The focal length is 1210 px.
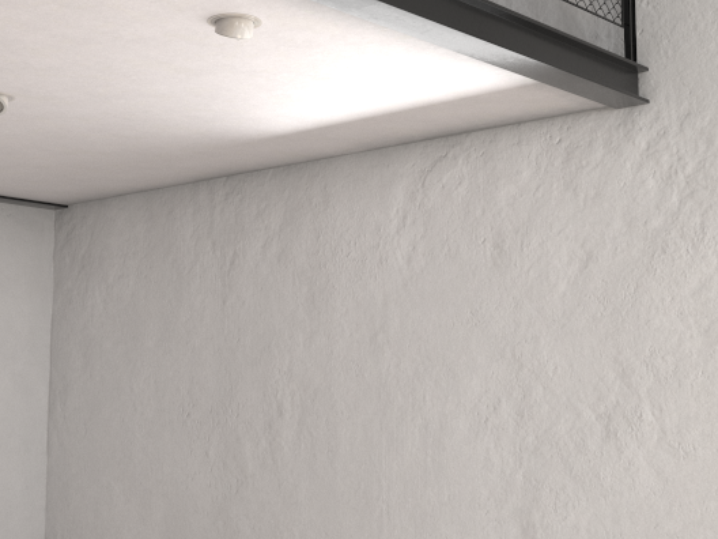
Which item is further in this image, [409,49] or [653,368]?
[653,368]

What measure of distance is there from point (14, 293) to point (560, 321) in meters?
3.74

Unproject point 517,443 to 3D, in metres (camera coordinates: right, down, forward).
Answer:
(0.68, 0.75, 5.26)

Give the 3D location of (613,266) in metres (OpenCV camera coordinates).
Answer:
(1.05, -0.01, 5.03)

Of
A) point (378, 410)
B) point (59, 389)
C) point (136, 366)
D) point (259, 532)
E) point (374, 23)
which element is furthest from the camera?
point (59, 389)

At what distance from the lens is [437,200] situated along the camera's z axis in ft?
18.6

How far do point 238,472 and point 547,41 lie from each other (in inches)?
118

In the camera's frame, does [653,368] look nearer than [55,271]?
Yes

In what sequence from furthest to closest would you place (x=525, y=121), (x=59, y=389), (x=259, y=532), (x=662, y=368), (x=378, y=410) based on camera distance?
(x=59, y=389)
(x=259, y=532)
(x=378, y=410)
(x=525, y=121)
(x=662, y=368)

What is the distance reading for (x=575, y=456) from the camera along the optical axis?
16.6 ft

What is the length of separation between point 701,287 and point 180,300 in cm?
310

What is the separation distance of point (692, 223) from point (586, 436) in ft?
3.19

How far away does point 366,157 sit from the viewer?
5.97 m

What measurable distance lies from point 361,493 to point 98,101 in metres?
2.25

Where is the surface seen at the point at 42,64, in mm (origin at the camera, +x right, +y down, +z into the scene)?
(-1168, -756, 4394)

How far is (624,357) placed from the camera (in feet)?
16.3

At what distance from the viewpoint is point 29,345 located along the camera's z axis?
7467 mm

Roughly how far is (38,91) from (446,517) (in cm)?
258

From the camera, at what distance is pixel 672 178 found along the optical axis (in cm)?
489

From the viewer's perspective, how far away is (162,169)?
6.41m

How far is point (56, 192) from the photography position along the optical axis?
7108 millimetres

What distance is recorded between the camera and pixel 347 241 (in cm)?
600

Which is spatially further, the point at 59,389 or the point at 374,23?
the point at 59,389
